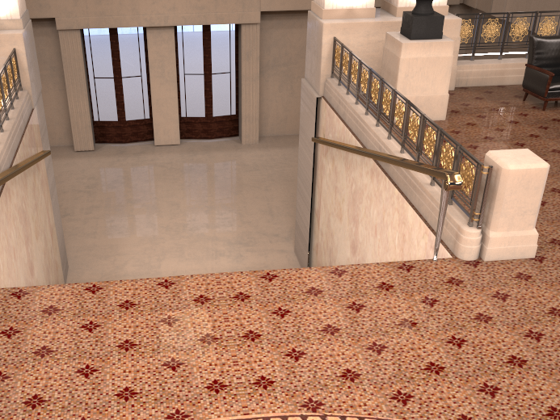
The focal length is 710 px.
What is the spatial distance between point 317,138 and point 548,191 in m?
3.38

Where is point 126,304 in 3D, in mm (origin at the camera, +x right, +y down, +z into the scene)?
(-1158, 702, 5282)

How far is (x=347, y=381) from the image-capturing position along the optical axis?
14.7 feet

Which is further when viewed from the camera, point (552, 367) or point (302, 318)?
point (302, 318)

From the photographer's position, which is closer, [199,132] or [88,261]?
[88,261]

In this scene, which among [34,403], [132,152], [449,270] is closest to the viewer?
[34,403]

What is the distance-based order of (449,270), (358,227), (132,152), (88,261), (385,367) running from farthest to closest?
1. (132,152)
2. (88,261)
3. (358,227)
4. (449,270)
5. (385,367)

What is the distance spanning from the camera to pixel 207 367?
4.58 meters

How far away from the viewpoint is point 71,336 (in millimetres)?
4869

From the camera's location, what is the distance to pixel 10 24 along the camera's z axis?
379 inches

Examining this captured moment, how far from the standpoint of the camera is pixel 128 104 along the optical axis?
17254 mm

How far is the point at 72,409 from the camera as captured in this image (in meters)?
4.15

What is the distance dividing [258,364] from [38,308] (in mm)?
1788

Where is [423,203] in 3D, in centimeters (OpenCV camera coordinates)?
(133, -5, 681)

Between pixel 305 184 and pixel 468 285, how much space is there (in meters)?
5.99

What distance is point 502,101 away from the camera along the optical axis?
10343mm

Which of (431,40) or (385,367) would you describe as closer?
(385,367)

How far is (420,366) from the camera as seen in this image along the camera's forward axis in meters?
4.66

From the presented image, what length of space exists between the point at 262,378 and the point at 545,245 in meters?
3.10

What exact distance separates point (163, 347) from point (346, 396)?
4.28ft

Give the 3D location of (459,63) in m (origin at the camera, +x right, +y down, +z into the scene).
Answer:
(2.59, -2.08, 10.99)

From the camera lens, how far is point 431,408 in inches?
168

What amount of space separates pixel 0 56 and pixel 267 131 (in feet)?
30.9
